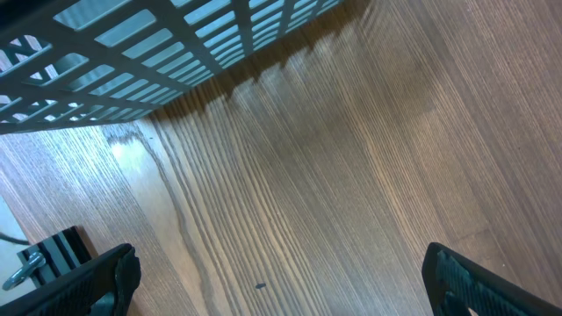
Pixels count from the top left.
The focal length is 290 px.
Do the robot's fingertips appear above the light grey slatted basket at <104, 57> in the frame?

no

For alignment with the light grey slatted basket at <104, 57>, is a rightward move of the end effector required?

no

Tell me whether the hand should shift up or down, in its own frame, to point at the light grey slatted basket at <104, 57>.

up

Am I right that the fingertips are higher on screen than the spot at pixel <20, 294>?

yes

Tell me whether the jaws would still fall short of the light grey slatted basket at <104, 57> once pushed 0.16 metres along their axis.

no

